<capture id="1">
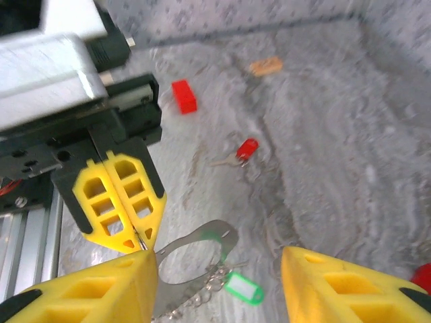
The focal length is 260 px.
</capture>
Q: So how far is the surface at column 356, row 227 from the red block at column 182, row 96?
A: 339 millimeters
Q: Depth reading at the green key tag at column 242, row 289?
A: 304 millimeters
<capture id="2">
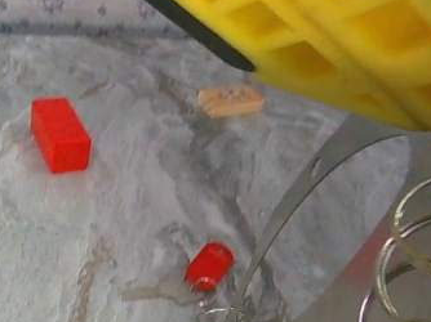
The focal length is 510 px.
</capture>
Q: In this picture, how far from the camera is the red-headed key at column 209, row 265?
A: 331 millimeters
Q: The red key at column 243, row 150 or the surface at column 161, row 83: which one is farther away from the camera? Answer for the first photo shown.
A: The surface at column 161, row 83
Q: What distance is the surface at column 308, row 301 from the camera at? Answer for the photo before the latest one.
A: 68 millimeters
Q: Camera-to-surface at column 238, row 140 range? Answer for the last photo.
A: 478 millimeters
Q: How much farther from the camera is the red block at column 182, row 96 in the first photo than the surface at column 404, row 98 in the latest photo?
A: 374 millimeters
